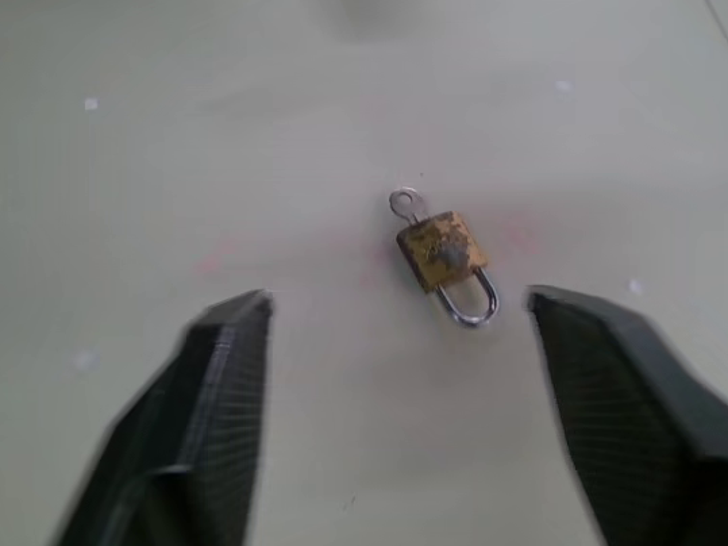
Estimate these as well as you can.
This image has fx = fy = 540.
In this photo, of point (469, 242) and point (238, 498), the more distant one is point (469, 242).
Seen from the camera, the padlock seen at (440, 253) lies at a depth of 17.8 cm.
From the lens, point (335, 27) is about 21.3 cm away.
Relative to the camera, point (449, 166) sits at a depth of 19.5 cm.
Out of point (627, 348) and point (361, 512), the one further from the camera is point (361, 512).
